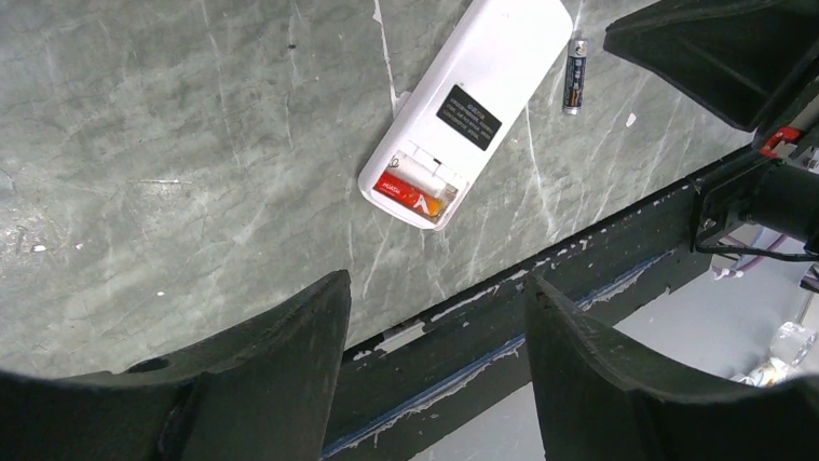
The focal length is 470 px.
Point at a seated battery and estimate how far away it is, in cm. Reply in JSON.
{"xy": [409, 181], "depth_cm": 23.0}
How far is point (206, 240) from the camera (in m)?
0.201
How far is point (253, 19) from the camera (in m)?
0.175
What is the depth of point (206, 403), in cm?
6.3
